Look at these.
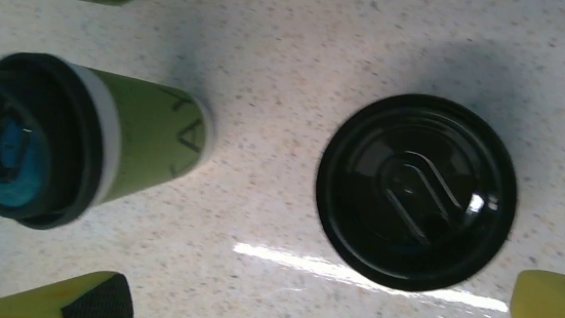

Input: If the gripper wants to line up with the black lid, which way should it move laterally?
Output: left
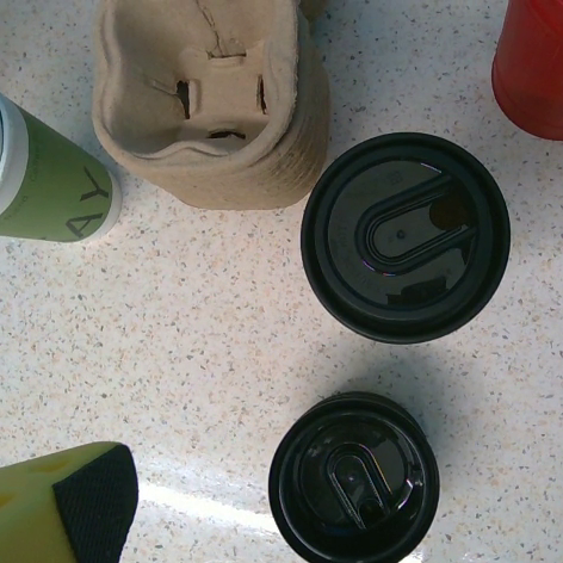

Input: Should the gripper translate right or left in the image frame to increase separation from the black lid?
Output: left
